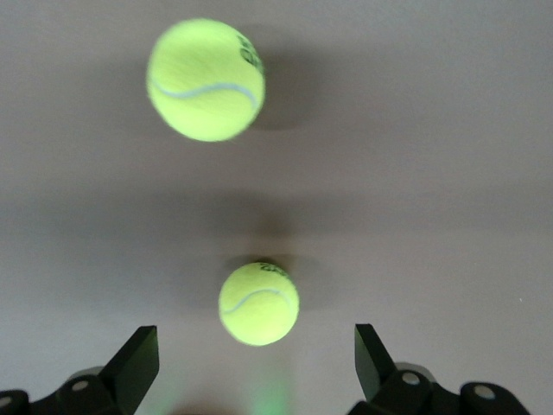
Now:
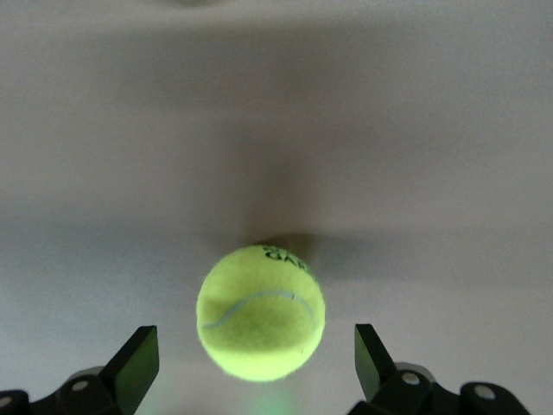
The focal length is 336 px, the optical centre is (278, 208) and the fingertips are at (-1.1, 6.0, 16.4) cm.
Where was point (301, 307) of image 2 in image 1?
[282, 299]
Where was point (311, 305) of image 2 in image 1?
[288, 298]
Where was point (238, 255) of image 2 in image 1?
[244, 269]
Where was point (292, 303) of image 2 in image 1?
[276, 297]
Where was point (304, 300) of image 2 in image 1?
[284, 295]
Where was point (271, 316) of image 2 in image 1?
[264, 305]
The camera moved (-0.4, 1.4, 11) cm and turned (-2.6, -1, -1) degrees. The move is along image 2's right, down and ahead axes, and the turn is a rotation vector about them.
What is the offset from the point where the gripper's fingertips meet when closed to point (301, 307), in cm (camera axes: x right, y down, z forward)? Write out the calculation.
In image 1: (282, 299)
Lens distortion: small
With the camera's turn undone = (282, 299) rotated by (2.6, 1, 1) degrees = (286, 283)
Shift in y = 283 - 307 = -24 px
Pixels from centre = 283 - 208 = 75 px
Depth = (focal length · move down - pixels from centre · move ahead) / shift = (336 · 1.4 - 75 · 11) / (-24) = (470.4 - 825) / (-24) = -354.6 / (-24) = 14.8 cm
Right of the camera = (x - centre x) · depth / focal length = (301 - 278) · 14.8 / 336 = 1.0 cm
Down from the camera = (y - centre y) · depth / focal length = (307 - 208) · 14.8 / 336 = 4.4 cm
Offset = (right, down, depth) - fingertips = (1.0, 4.4, 14.8) - (-1.1, 6.0, 16.4) = (2.1, -1.6, -1.6) cm
Is that point where the fingertips would close? maybe
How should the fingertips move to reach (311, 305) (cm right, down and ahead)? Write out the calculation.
In image 1: (288, 298)
Lens distortion: small
With the camera's turn undone = (288, 298) rotated by (2.6, 1, 1) degrees = (292, 282)
Shift in y = 282 - 305 = -23 px
Pixels from centre = 282 - 208 = 74 px
Depth = (focal length · move down - pixels from centre · move ahead) / shift = (336 · 1.4 - 74 · 11) / (-23) = (470.4 - 814) / (-23) = -343.6 / (-23) = 14.9 cm
Right of the camera = (x - centre x) · depth / focal length = (311 - 278) · 14.9 / 336 = 1.5 cm
Down from the camera = (y - centre y) · depth / focal length = (305 - 208) · 14.9 / 336 = 4.3 cm
Offset = (right, down, depth) - fingertips = (1.5, 4.3, 14.9) - (-1.1, 6.0, 16.4) = (2.6, -1.7, -1.5) cm
Is that point where the fingertips would close? maybe
